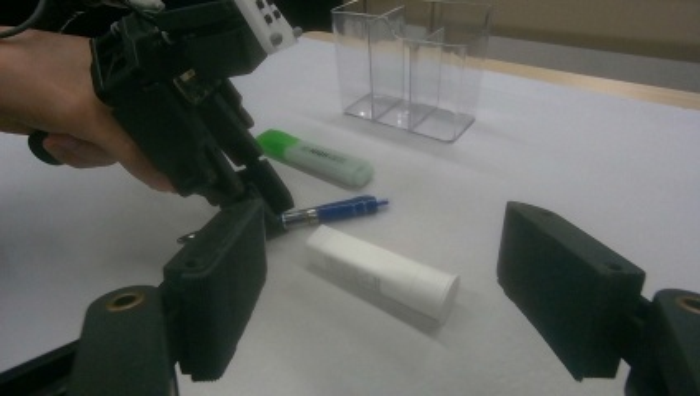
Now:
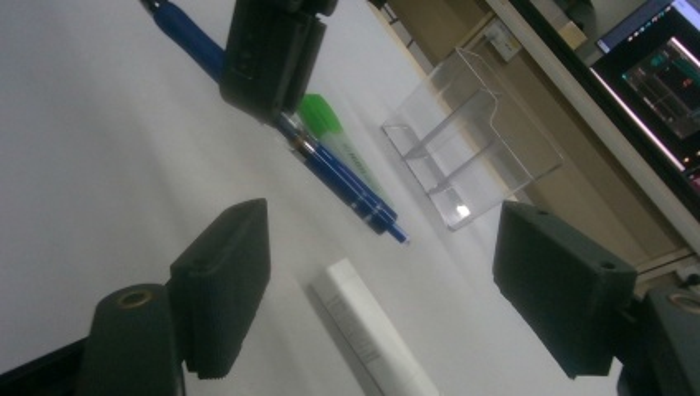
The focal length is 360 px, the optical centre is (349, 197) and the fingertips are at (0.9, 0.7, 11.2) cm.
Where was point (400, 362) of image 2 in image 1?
[399, 272]
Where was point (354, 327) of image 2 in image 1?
[352, 270]
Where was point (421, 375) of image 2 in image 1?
[425, 270]
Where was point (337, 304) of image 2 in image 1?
[330, 262]
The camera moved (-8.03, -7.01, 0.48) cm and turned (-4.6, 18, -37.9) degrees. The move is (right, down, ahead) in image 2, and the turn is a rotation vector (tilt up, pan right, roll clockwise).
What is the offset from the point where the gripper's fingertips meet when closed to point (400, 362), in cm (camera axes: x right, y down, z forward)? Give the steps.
Same point in image 1: (399, 272)
Lens distortion: small
Corrected for the turn = (399, 272) rotated by (4.6, -18, 37.9) degrees = (245, 224)
Disparity in x = 245 - 400 = -155 px
Pixels from centre = 245 - 349 = -104 px
Depth = (focal length * move right - pixels from centre * move ahead) / disparity = (360 * (-8.03) - (-104) * 0.48) / (-155) = (-2890.8 - (-49.92)) / (-155) = -2840.88 / (-155) = 18.3 cm
Right of the camera = (x - centre x) * depth / focal length = (400 - 349) * 18.3 / 360 = 2.6 cm
Down from the camera = (y - centre y) * depth / focal length = (362 - 197) * 18.3 / 360 = 8.4 cm
Offset = (right, down, depth) - fingertips = (2.6, 8.4, 18.3) - (0.9, 0.7, 11.2) = (1.7, 7.7, 7.1) cm
Would closing now pinch that exact spot? no
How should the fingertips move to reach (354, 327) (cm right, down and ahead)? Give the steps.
Same point in image 1: (352, 270)
Lens distortion: small
Corrected for the turn = (352, 270) rotated by (4.6, -18, 37.9) degrees = (205, 194)
Disparity in x = 205 - 354 = -149 px
Pixels from centre = 205 - 349 = -144 px
Depth = (focal length * move right - pixels from centre * move ahead) / disparity = (360 * (-8.03) - (-144) * 0.48) / (-149) = (-2890.8 - (-69.12)) / (-149) = -2821.68 / (-149) = 18.9 cm
Right of the camera = (x - centre x) * depth / focal length = (354 - 349) * 18.9 / 360 = 0.3 cm
Down from the camera = (y - centre y) * depth / focal length = (327 - 197) * 18.9 / 360 = 6.8 cm
Offset = (right, down, depth) - fingertips = (0.3, 6.8, 18.9) - (0.9, 0.7, 11.2) = (-0.6, 6.1, 7.7) cm
Would closing now pinch that exact spot? no
